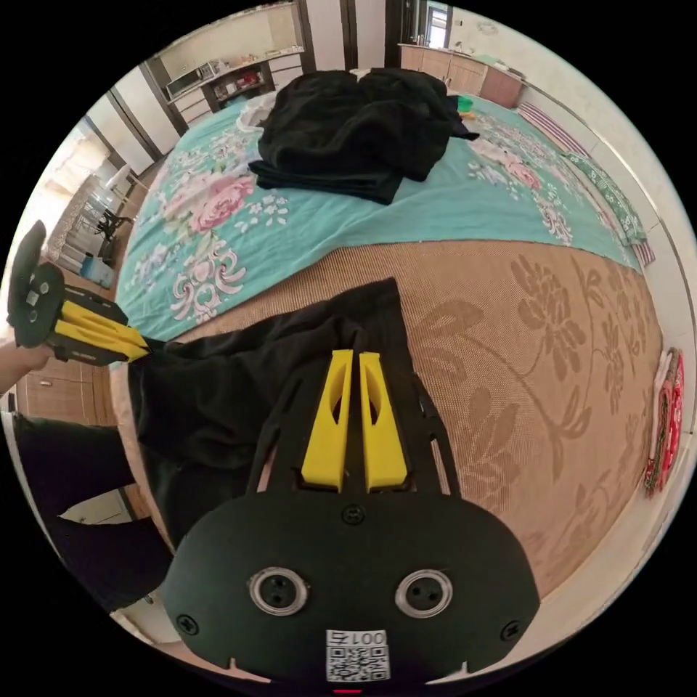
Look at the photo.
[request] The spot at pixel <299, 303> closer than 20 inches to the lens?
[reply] yep
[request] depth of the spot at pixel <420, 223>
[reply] 21.4 centimetres
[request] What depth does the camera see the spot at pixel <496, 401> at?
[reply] 18.8 centimetres
